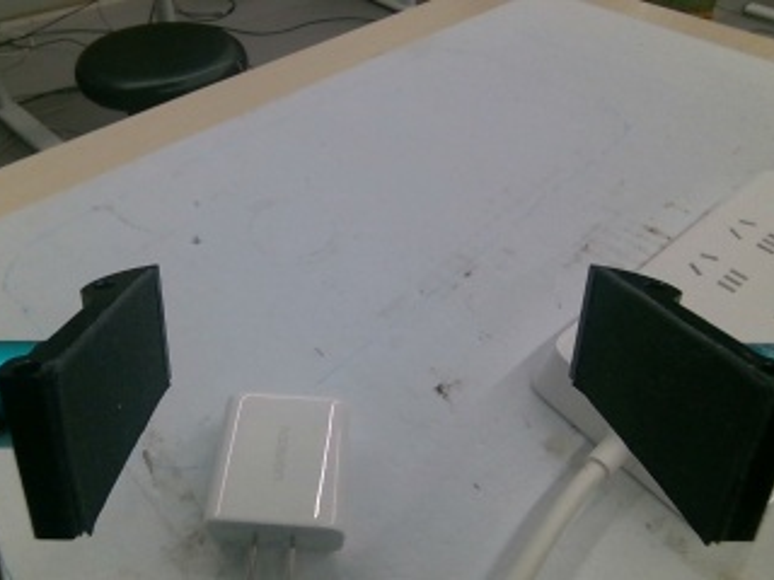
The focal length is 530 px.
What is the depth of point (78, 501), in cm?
7.0
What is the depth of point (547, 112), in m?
0.40
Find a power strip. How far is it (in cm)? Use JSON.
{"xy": [748, 264], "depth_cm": 25.0}
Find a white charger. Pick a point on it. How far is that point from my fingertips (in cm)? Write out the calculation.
Where the fingertips would meet: pixel (369, 324), depth ≈ 11.4 cm
White charger: pixel (276, 499), depth ≈ 17.3 cm
Ahead = object depth - fingertip depth = 17.3 - 11.4 = 5.9 cm
Right of the fingertips ≈ -2.5 cm
Down from the fingertips ≈ 6.1 cm
Straight-line distance = √(ahead² + right² + down²) = √(5.9² + (-2.5)² + 6.1²) = 8.8 cm
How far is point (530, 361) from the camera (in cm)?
24.6
